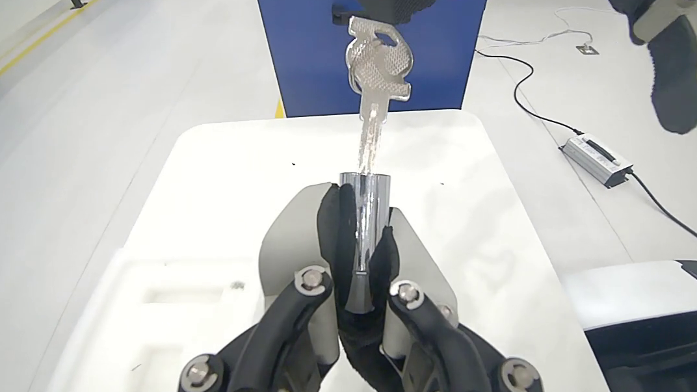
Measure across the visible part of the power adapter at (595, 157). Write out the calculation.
Real size ≈ 28.1 cm
Edge pixels: (571, 137), (624, 180)
Apparent size = √((624 - 571)² + (180 - 137)²) = 68 px
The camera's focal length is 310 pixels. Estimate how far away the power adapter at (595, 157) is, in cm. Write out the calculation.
Depth = focal length × real size / apparent size = 310 × 28.1 / 68 = 128.1 cm
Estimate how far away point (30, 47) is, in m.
2.522
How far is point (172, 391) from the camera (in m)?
0.296
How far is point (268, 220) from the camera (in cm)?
46.9
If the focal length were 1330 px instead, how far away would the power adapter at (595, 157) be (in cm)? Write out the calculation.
Depth = focal length × real size / apparent size = 1330 × 28.1 / 68 = 549.6 cm
